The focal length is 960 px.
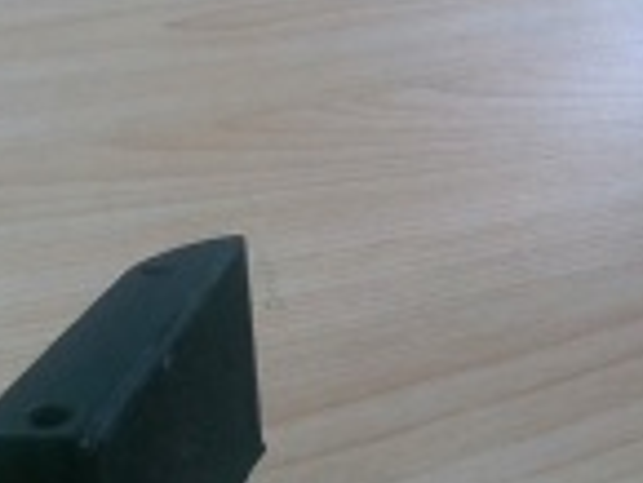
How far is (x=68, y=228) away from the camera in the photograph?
0.259 m

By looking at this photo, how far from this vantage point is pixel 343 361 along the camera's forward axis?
0.223 metres

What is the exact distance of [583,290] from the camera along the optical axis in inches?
9.19

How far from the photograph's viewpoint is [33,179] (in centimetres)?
27.2

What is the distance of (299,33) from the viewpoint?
316 millimetres

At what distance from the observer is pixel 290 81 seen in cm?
29.9

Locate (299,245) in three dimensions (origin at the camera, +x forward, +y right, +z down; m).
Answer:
(0.250, -0.005, 0.001)

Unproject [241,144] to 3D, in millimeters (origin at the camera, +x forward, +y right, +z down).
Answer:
(279, -21, -27)

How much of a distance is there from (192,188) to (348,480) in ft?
0.325

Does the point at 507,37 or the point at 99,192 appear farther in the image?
the point at 507,37

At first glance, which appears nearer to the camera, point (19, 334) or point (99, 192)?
point (19, 334)

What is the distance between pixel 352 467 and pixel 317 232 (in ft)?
0.230

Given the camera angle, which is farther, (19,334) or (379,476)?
(19,334)

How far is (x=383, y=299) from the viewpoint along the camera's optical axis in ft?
0.775

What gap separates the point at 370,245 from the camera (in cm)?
24.8

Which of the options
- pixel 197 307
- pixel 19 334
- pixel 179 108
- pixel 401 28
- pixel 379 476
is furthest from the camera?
pixel 401 28

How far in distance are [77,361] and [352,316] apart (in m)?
0.155

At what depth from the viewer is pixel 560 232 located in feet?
0.813

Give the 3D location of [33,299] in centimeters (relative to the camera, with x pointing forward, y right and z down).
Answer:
(24.3, -6.7, 1.4)

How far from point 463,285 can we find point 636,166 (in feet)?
0.226

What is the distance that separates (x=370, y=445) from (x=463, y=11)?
0.173 m

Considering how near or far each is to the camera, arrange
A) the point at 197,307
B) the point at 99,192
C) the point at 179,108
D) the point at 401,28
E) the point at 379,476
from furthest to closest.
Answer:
the point at 401,28 > the point at 179,108 > the point at 99,192 > the point at 379,476 > the point at 197,307

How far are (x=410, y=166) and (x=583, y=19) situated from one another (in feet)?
0.315
